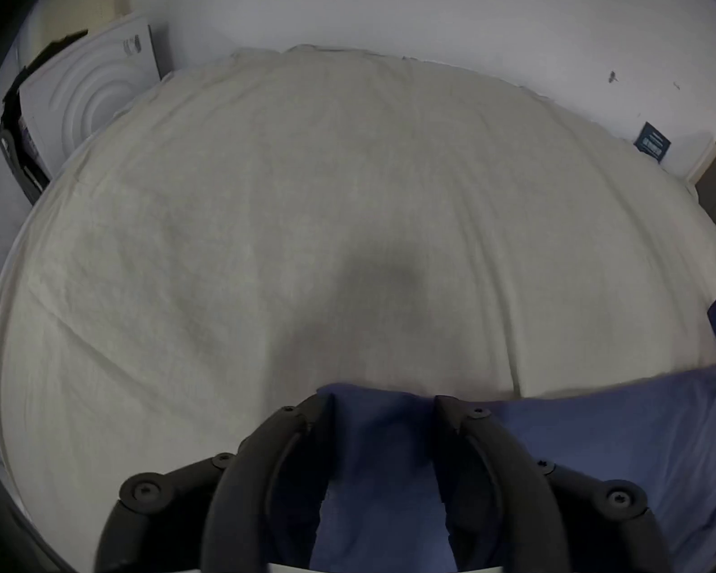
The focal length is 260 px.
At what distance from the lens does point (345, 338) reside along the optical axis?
0.413 feet

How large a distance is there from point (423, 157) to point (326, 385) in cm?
19.0

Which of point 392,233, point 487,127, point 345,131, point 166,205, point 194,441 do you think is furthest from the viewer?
point 487,127

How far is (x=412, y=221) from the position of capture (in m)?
0.160

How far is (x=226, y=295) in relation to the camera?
138 mm

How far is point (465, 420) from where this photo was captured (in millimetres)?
80

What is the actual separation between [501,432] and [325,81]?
44.2 centimetres

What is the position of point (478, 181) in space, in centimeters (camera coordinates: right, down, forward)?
(9.7, -8.7, 18.4)

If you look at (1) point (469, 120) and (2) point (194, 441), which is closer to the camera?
(2) point (194, 441)

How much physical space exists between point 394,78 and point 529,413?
0.467 meters

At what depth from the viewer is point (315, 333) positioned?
5.01 inches

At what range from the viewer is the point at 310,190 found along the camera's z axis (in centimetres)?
17.6

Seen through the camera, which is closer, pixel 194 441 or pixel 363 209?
pixel 194 441

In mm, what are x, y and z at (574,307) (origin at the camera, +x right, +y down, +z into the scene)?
(143, 15, 130)

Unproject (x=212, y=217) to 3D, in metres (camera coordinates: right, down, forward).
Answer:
(-0.107, -0.049, 0.167)

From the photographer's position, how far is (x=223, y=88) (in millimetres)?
327

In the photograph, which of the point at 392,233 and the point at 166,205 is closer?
the point at 392,233

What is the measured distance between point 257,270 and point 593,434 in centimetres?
22.8

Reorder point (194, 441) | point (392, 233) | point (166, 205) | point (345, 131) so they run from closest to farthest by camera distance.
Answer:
point (194, 441) → point (392, 233) → point (166, 205) → point (345, 131)

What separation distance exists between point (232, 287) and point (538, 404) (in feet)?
0.600

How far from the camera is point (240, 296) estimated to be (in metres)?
0.138

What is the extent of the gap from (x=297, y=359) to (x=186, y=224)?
137 mm

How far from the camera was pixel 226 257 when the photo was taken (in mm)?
150
